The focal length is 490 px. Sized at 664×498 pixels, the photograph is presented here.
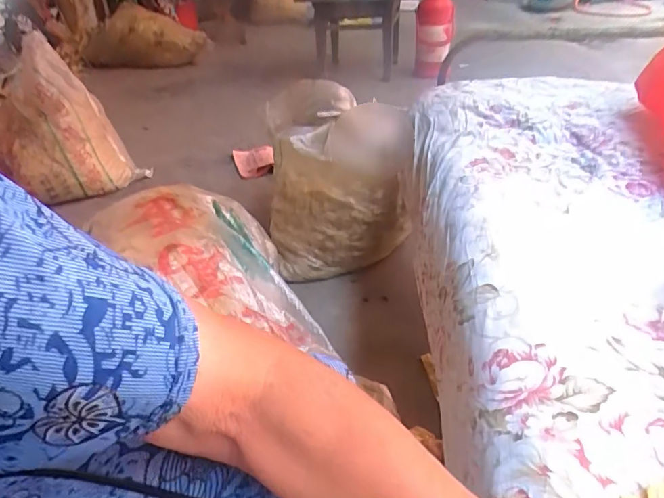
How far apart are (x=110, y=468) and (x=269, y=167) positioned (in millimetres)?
1212

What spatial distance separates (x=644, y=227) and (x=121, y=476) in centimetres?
61.5

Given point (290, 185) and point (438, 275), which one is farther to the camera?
point (290, 185)

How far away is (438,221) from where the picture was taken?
0.706 m

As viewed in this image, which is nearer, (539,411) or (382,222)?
(539,411)

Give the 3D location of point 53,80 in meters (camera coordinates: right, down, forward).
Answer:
(-0.701, -0.424, 1.234)

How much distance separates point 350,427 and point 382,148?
1028mm

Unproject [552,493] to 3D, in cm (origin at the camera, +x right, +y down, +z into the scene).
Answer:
(15.1, 16.8, 33.5)

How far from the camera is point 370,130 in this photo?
1.161 metres

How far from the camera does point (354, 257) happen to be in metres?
1.052

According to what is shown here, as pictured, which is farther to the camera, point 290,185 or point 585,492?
point 290,185

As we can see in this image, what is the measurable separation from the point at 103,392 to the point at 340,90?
3.278 feet

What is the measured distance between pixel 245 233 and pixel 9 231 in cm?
78.7

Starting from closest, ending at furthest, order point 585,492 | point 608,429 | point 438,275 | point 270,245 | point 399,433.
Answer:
point 399,433
point 585,492
point 608,429
point 438,275
point 270,245

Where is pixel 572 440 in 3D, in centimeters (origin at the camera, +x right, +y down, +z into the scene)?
(17.7, 14.2, 36.1)

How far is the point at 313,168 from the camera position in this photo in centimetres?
102.0

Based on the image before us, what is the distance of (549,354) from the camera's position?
0.423 meters

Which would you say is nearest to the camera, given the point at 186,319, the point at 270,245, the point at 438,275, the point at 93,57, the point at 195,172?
the point at 186,319

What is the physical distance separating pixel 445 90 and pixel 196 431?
0.889 meters

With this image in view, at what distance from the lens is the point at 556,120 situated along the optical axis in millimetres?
858

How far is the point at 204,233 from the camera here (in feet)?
2.900

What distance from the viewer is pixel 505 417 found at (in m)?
0.397

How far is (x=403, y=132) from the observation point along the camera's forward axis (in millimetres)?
1109
